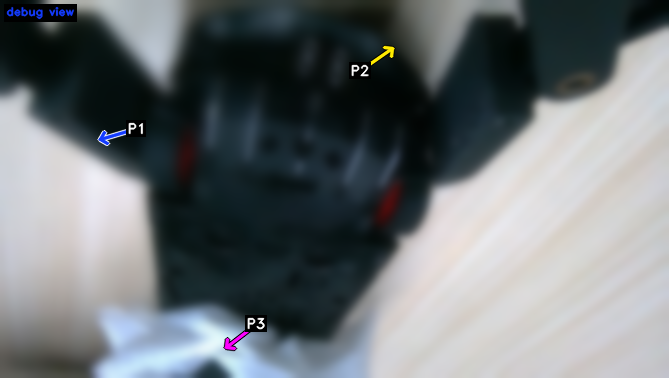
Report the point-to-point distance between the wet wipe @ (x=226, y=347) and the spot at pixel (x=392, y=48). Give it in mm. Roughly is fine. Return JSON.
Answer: {"result_mm": 108}
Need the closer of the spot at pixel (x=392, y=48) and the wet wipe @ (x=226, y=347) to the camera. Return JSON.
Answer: {"result": "spot at pixel (x=392, y=48)"}
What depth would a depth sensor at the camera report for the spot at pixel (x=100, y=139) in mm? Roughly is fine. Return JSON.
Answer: {"result_mm": 67}
